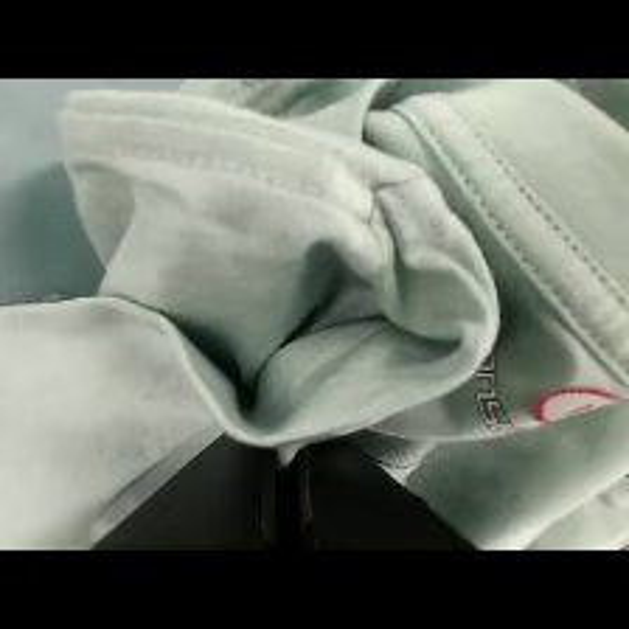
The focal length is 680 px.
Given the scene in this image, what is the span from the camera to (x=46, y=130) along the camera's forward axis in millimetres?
159

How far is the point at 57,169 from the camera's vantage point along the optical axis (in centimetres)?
16.4

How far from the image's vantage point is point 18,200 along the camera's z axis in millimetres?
164

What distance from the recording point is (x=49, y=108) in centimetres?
15.6
